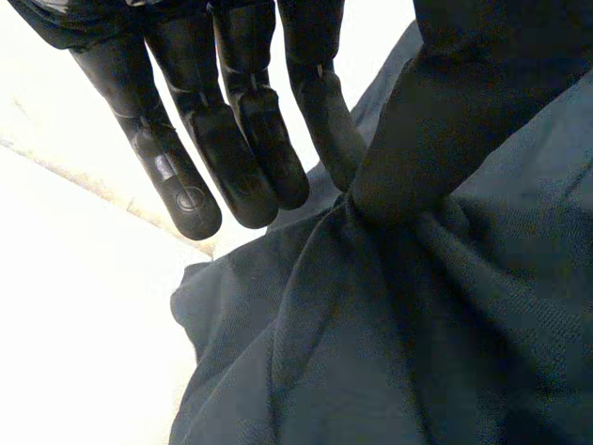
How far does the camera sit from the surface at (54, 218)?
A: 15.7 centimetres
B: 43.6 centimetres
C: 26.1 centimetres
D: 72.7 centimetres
B
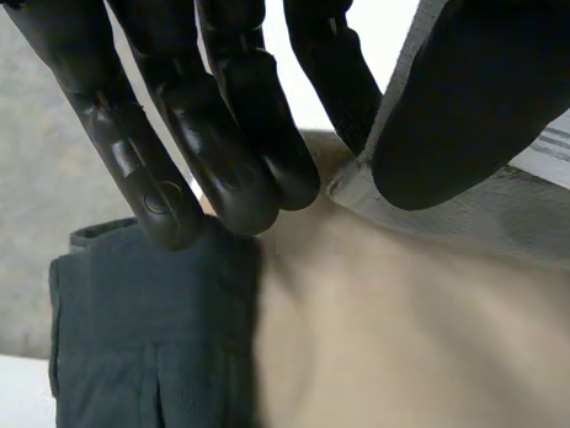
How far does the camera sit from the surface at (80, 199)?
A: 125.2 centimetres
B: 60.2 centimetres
B
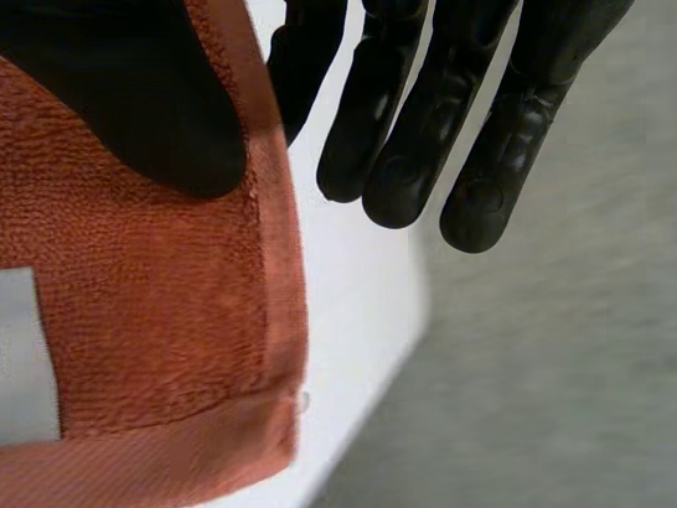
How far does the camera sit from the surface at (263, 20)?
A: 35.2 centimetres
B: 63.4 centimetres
A
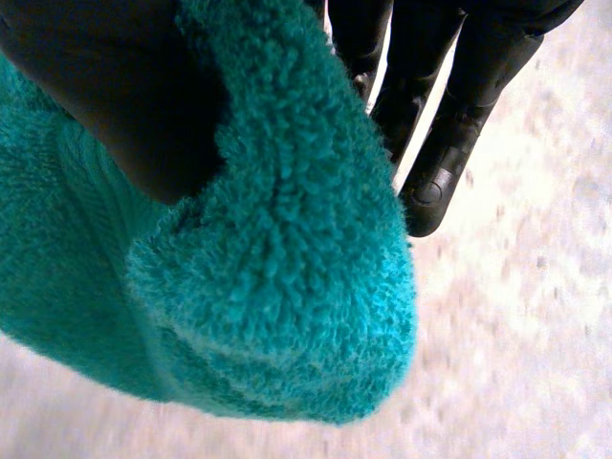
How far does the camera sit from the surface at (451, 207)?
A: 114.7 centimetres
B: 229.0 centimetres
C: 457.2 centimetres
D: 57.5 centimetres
D
